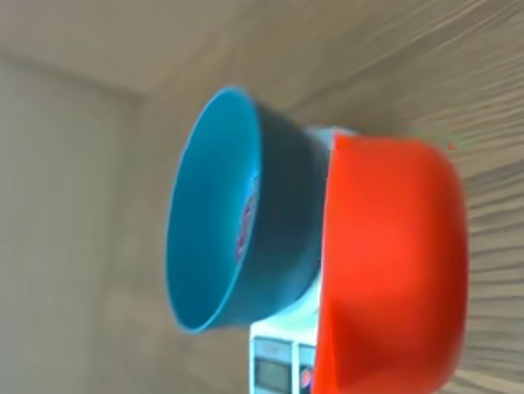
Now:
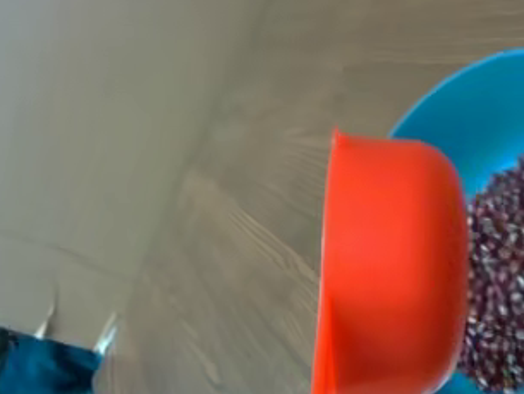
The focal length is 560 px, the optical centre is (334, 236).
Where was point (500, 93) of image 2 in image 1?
[232, 129]
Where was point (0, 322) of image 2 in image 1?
out of view
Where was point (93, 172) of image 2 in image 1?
[20, 320]
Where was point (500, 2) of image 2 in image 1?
[266, 78]
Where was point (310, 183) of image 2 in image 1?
hidden
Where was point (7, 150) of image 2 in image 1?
out of view
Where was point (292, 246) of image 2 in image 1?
hidden
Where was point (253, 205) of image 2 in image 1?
[155, 292]
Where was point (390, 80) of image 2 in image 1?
hidden
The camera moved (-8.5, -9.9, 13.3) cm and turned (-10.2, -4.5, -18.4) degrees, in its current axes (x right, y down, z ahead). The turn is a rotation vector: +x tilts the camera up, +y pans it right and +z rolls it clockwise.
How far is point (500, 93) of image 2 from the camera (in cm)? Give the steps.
In image 1: (232, 129)
Lens distortion: small
With the camera's turn undone = (232, 129) rotated by (10.2, 4.5, 18.4) degrees = (329, 2)
Shift in x = 329 - 500 = -171 px
Pixels from centre = 329 - 334 = -5 px
Depth = (focal length · move right - pixels from centre · move ahead) / shift = (560 · (-8.5) - (-5) · 13.3) / (-171) = (-4760 - (-66.5)) / (-171) = -4693.5 / (-171) = 27.4 cm
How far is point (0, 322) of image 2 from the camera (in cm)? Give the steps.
In image 1: out of view, so can't triangulate
Depth by eye ≈ 95.5 cm
